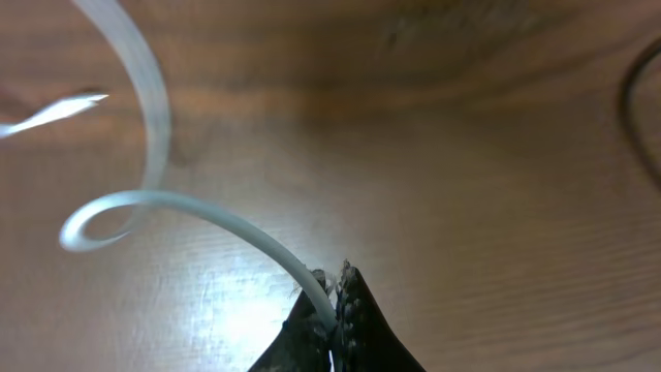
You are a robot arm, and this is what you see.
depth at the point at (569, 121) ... 7 inches
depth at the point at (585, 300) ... 8 inches
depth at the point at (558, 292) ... 8 inches
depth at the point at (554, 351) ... 8 inches
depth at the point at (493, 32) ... 7 inches
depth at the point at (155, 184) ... 7 inches
